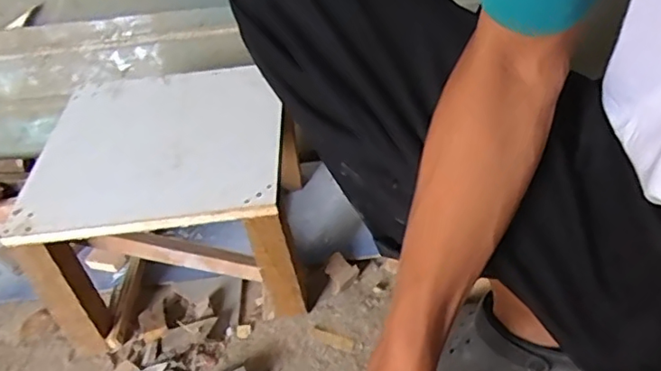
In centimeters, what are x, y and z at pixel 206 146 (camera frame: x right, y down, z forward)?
(-14.7, -4.6, 70.6)

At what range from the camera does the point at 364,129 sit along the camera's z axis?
49.5 cm

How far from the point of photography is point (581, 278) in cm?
40.3

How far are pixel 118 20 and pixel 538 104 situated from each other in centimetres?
80.4

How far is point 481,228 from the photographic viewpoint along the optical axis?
375 millimetres

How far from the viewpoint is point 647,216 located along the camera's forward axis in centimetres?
34.5

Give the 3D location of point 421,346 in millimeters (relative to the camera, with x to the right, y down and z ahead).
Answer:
(57, 101, 359)

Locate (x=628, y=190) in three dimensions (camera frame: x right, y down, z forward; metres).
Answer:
(0.194, 0.004, 0.361)

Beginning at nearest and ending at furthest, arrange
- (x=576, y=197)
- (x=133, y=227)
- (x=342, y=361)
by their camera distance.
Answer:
(x=576, y=197) → (x=133, y=227) → (x=342, y=361)

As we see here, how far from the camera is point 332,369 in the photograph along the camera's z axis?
692 mm

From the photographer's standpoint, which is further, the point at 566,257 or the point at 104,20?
the point at 104,20

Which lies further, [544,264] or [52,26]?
[52,26]

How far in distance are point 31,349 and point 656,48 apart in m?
0.782

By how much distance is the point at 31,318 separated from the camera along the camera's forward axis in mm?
803

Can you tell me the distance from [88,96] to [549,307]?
643 mm

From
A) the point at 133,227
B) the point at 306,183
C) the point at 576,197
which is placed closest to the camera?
the point at 576,197

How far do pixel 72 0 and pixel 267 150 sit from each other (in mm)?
507

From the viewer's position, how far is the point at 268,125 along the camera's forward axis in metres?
0.712

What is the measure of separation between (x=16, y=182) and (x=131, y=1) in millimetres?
342

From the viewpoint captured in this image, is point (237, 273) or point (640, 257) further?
point (237, 273)

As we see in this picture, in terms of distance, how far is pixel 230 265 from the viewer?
29.31 inches

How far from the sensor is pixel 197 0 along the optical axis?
984 mm

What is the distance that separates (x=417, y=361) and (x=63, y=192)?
0.459 m
